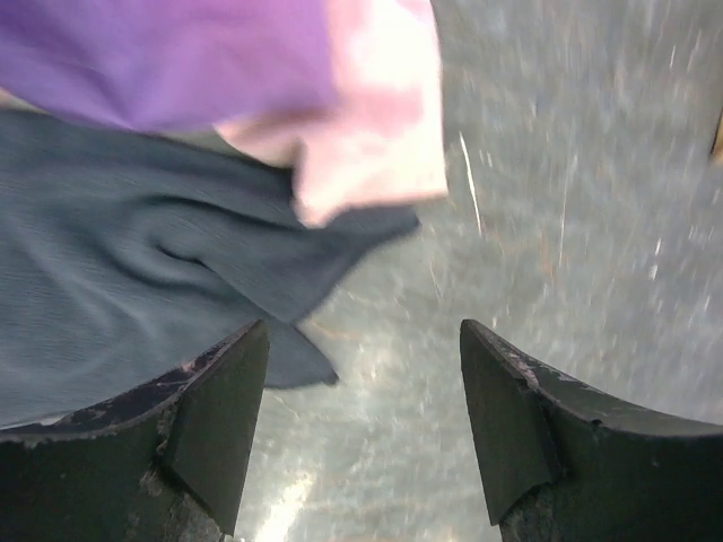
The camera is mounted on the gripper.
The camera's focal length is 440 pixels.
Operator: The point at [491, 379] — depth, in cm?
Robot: 10.8 cm
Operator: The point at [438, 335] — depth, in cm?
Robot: 33.0 cm
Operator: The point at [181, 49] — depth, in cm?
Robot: 17.8 cm
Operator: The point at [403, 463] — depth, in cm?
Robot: 36.5 cm
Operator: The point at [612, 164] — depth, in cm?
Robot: 33.7 cm
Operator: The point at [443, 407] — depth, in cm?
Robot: 35.9 cm
